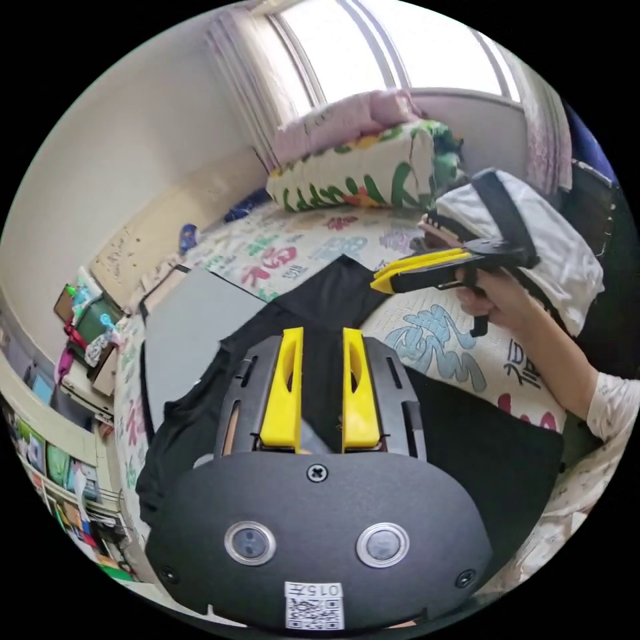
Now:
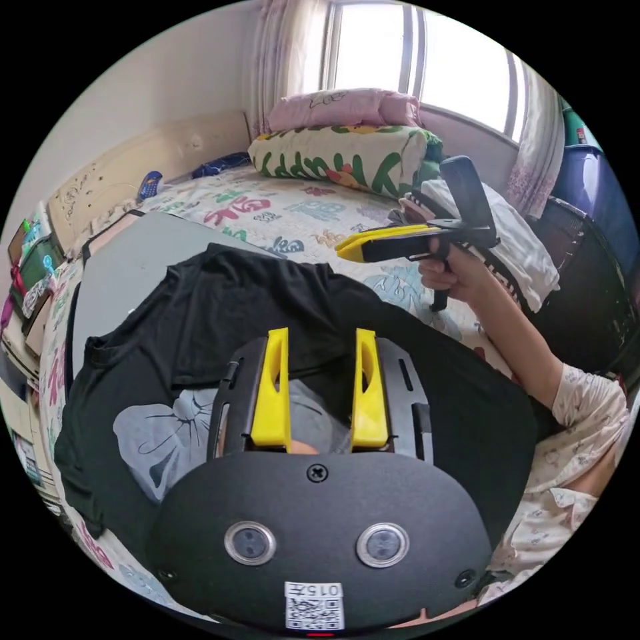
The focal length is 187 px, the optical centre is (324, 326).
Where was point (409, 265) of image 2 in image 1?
[433, 305]
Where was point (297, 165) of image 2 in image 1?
[314, 196]
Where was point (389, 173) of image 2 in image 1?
[404, 185]
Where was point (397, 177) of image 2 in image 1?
[413, 187]
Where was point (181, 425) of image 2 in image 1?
hidden
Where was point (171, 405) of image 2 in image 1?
hidden
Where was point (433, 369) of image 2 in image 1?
[439, 433]
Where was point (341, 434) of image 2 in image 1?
hidden
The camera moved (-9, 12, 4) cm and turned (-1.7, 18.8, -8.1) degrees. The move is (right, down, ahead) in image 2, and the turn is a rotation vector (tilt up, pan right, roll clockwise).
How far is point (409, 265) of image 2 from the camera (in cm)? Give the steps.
Same point in image 1: (433, 305)
Lens distortion: too large to triangulate
Estimated depth ≈ 43.5 cm
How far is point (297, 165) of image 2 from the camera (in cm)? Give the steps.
Same point in image 1: (314, 196)
Lens distortion: too large to triangulate
Estimated depth ≈ 83.3 cm
